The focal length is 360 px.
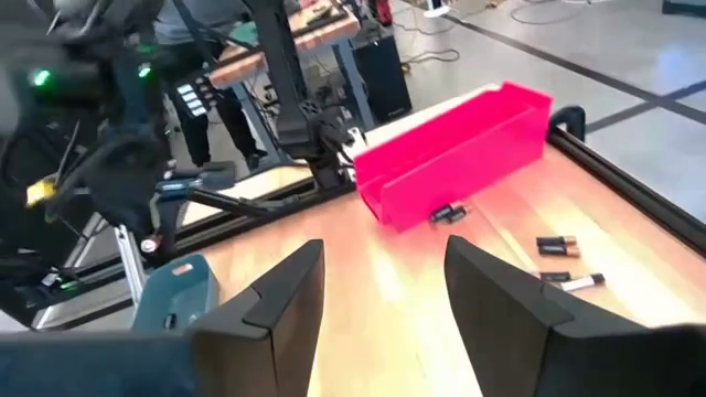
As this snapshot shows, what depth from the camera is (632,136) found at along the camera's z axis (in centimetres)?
170.8

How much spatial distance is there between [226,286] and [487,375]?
55.8 cm

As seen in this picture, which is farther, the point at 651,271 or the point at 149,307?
the point at 149,307

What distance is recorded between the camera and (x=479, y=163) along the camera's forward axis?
1.708 feet

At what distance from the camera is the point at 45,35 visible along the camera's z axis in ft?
0.952

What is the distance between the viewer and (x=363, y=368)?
1.308ft

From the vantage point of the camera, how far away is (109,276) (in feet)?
2.272

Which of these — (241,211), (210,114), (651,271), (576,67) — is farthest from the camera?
(576,67)

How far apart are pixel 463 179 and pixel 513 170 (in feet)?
0.312

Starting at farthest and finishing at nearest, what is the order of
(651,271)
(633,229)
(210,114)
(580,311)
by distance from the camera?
1. (210,114)
2. (633,229)
3. (651,271)
4. (580,311)

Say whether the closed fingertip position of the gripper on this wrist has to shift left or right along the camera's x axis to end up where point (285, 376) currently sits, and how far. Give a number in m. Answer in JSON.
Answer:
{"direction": "left", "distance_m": 0.023}

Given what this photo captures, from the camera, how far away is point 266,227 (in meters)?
0.666

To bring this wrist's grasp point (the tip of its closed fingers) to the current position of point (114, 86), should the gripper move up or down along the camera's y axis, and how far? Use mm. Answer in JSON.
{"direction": "up", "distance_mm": 118}

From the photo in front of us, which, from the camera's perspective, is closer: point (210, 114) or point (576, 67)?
point (210, 114)

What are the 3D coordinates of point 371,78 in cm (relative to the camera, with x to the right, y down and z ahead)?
(13.7, -79.9, 242.2)

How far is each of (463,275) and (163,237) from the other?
386 millimetres

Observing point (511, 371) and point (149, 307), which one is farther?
point (149, 307)

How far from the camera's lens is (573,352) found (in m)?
0.056

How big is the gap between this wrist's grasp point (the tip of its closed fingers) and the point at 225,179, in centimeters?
31.2

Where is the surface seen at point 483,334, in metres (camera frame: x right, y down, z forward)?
(0.031, 0.032, 0.083)

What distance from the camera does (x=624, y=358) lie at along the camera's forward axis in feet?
0.153

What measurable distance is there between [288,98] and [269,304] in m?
0.539

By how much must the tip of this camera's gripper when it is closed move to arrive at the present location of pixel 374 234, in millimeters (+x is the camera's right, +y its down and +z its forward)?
(26, 39, 449)

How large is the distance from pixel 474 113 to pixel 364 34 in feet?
6.658

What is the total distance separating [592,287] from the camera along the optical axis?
38.3cm

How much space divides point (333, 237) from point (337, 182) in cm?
12.2

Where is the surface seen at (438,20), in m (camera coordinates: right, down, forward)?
(1.010, -2.039, 4.116)
